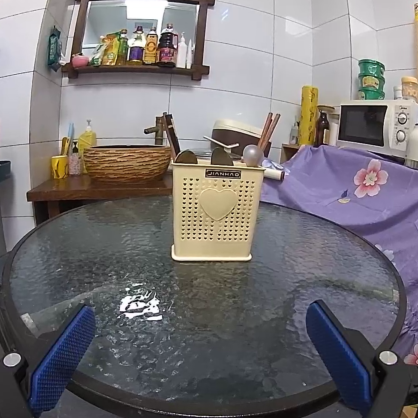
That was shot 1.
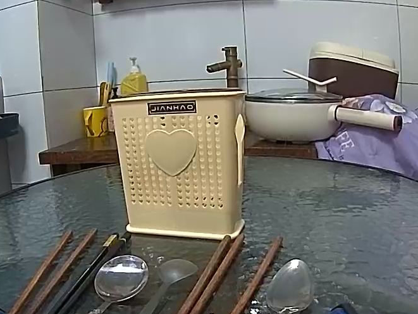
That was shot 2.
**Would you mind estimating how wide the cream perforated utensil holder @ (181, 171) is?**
137 millimeters

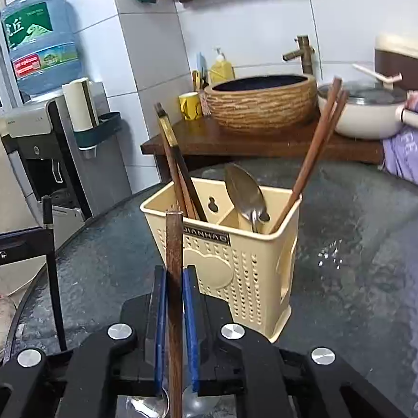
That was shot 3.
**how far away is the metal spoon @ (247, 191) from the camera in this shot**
279 millimeters

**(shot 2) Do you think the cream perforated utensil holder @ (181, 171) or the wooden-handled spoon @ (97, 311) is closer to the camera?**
the wooden-handled spoon

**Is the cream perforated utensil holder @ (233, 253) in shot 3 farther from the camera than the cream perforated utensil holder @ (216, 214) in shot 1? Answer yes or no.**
no

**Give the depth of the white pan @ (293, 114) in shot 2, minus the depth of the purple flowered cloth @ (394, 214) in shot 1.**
267 millimeters

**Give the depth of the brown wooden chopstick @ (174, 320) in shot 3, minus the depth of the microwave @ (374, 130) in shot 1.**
-797 millimeters

